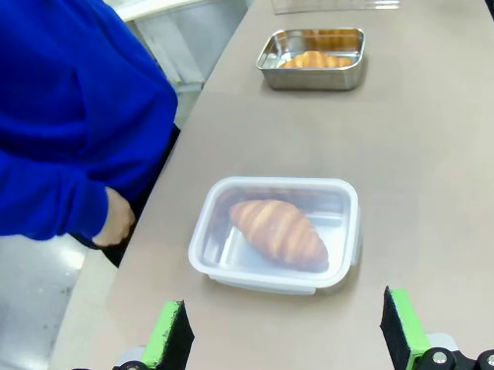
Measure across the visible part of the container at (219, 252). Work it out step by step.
Physical span ~ 19.5 cm
Edge pixels: (194, 233), (359, 237)
Span in the image = sqrt((359 - 194)**2 + (237 - 233)**2) = 165 px
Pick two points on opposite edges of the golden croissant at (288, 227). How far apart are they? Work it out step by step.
Physical span ~ 6.8 cm
Edge pixels: (263, 253), (302, 213)
Span in the image = sqrt((302 - 263)**2 + (253 - 213)**2) = 56 px
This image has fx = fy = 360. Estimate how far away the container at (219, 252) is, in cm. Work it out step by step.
Distance from the camera = focal length * physical span / span in the image = 360 * 19.5 / 165 = 42.5 cm
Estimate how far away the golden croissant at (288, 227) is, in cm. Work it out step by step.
Distance from the camera = focal length * physical span / span in the image = 360 * 6.8 / 56 = 43.7 cm
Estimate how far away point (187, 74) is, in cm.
213.6
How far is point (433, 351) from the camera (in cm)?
9.2
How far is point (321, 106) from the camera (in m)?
0.57
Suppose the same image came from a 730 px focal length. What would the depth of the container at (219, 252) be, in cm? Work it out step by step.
Distance from the camera = focal length * physical span / span in the image = 730 * 19.5 / 165 = 86.3 cm
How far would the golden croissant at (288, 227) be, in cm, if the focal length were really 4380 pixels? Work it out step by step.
Distance from the camera = focal length * physical span / span in the image = 4380 * 6.8 / 56 = 531.9 cm
